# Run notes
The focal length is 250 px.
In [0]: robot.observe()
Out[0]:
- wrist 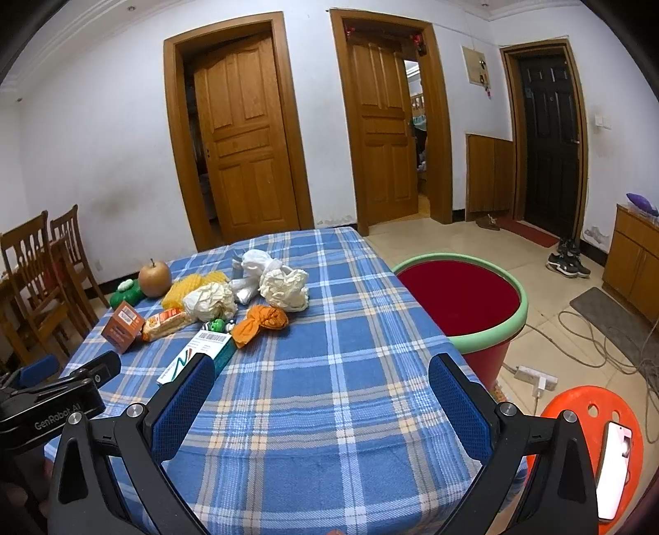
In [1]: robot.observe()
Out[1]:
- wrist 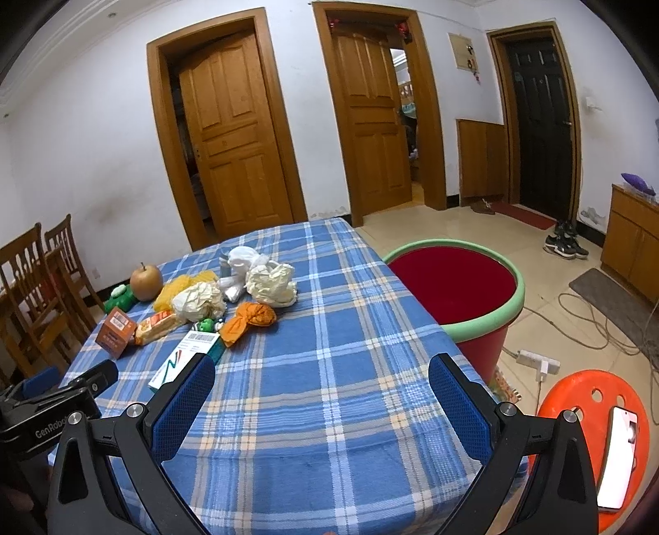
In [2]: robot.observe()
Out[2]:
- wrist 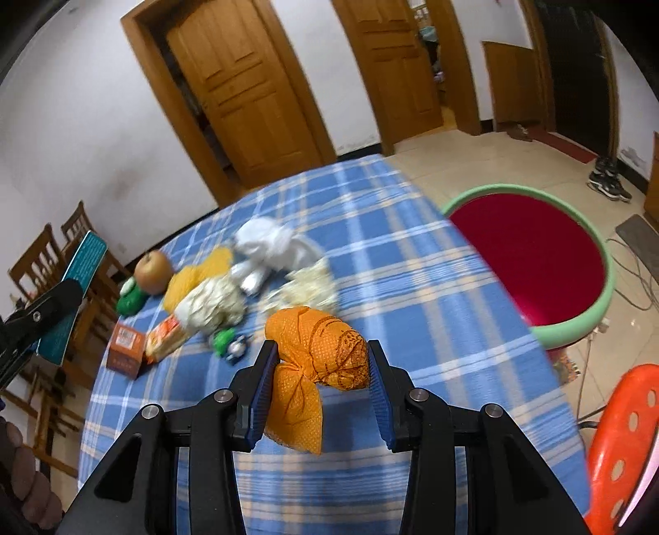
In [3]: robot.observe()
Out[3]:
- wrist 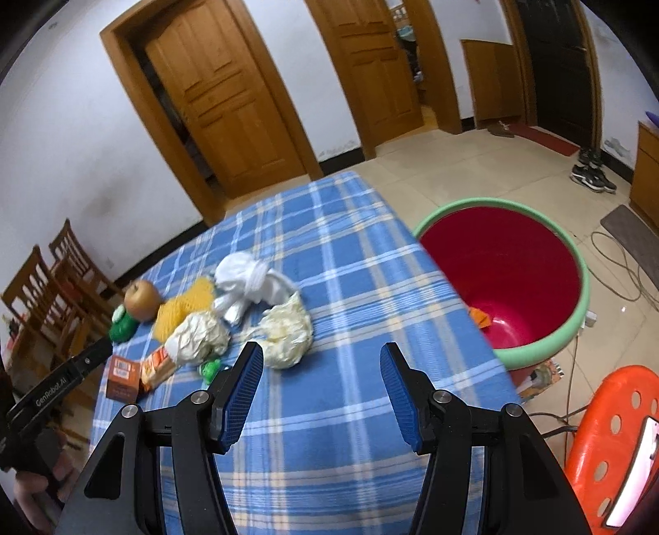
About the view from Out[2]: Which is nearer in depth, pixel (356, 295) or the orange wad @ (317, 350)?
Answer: The orange wad @ (317, 350).
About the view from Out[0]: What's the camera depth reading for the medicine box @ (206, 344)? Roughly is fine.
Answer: 0.25 meters.
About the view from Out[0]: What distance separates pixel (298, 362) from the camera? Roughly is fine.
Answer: 0.24 meters.
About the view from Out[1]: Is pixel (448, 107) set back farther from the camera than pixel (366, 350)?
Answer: Yes.
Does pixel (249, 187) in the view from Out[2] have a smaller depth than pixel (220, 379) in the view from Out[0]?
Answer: No.
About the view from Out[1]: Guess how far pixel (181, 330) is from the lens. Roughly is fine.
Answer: 0.30 meters.
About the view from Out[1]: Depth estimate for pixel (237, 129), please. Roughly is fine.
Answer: 1.76 meters.
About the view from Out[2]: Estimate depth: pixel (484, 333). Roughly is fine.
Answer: 0.15 meters.
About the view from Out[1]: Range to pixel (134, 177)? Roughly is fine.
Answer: 1.45 meters.
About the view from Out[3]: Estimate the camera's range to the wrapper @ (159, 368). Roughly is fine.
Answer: 0.25 meters.
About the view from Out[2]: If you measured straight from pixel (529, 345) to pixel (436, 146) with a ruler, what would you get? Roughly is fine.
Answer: 2.01 meters.
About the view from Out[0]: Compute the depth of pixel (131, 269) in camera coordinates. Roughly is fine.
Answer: 1.82 meters.
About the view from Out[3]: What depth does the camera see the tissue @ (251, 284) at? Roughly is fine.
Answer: 0.24 meters.
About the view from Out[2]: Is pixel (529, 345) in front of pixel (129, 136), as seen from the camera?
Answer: Yes.
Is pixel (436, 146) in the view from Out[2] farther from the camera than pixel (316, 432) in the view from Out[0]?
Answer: Yes.
